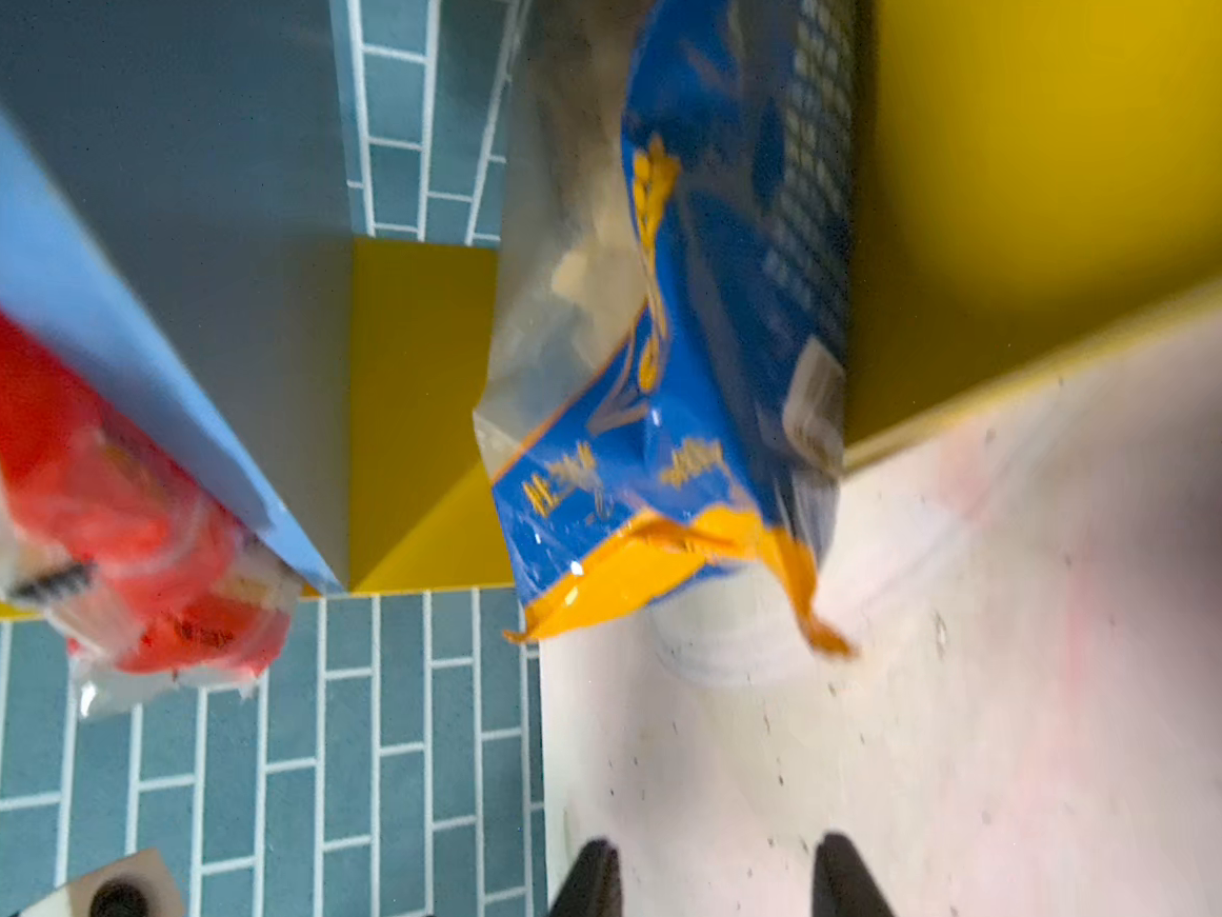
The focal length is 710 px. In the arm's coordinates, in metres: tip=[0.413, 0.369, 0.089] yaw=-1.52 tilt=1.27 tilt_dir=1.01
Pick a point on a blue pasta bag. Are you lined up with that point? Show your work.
Blue pasta bag: at (669, 337)
Where the gripper would land, going straight down: (1098, 795)
Error right in the picture ~ -0.013 m
Error up in the picture ~ 0.071 m
Picture right, in the arm's axes = (cos(yaw), sin(yaw)) = (cos(-1.52), sin(-1.52)) = (0.051, -0.999)
Picture up, in the arm's axes = (-sin(yaw), cos(yaw)) = (0.999, 0.051)
Move = error right * picture right + error up * picture up = -0.013 * (0.051, -0.999) + 0.071 * (0.999, 0.051) = (0.070, 0.017) m
Target = tip + move = (0.413, 0.369) + (0.070, 0.017) = (0.483, 0.386) m
Distance to move = sqrt(0.070**2 + 0.017**2) = 0.072 m
Lined up (within 0.02 m)? 0.072 >= 0.02, so no
